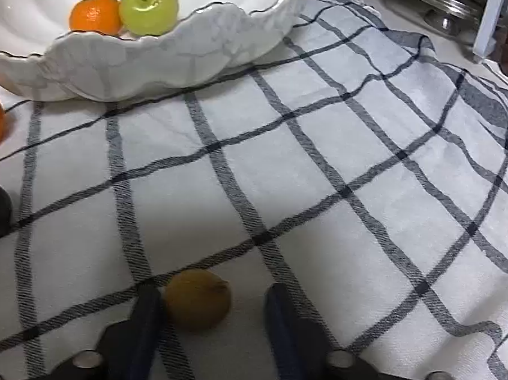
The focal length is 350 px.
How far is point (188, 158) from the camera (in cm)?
18.1
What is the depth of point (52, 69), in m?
0.153
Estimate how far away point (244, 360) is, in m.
0.116
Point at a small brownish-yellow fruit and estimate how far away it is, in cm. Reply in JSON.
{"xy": [198, 300], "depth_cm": 11.5}
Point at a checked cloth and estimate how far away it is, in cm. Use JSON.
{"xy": [320, 182], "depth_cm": 17.0}
